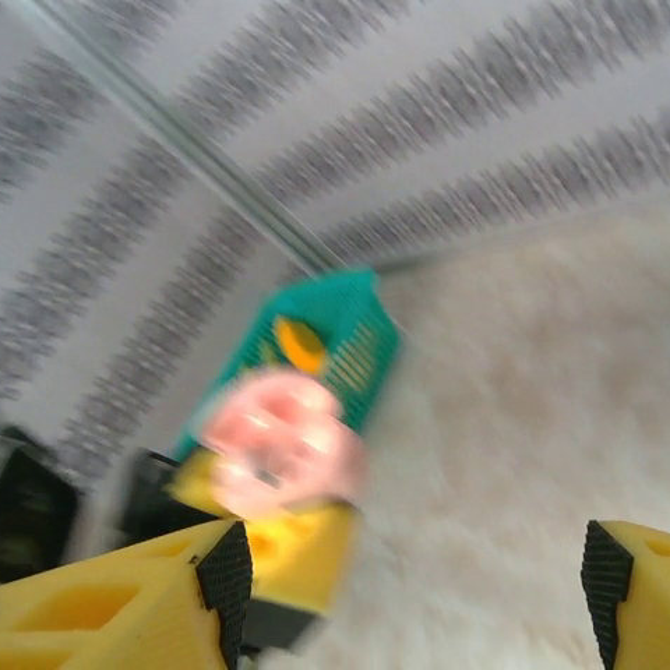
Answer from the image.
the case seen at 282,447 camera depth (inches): 7.0
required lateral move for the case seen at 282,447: left
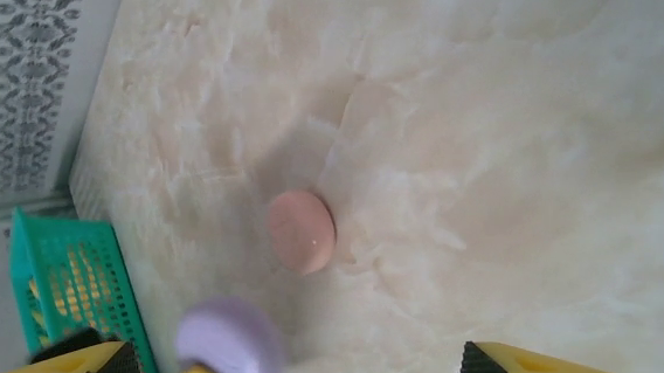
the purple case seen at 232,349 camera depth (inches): 7.1
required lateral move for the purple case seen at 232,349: left
